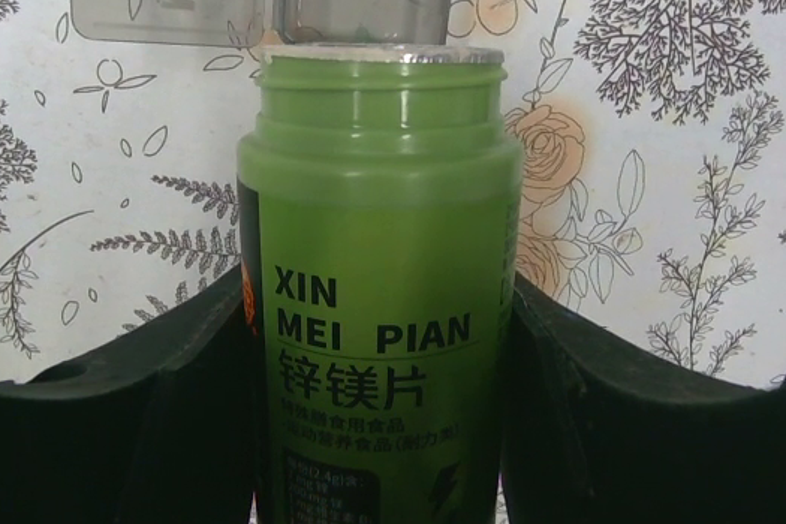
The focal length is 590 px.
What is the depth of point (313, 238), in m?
0.085
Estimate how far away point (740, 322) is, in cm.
19.5
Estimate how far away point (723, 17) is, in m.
0.161
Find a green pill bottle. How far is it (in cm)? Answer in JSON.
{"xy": [382, 166], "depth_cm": 8.1}
